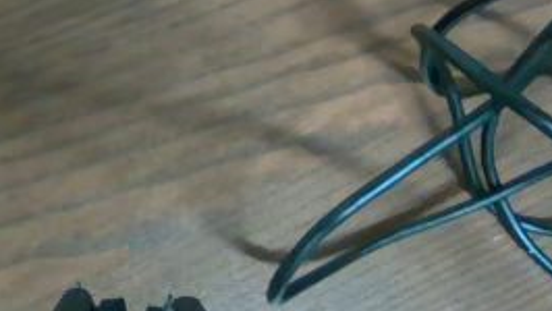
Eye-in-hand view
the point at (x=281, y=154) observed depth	274 mm
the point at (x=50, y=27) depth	266 mm
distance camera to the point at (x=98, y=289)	251 mm
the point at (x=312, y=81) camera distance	282 mm
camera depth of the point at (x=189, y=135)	268 mm
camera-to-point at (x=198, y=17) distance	278 mm
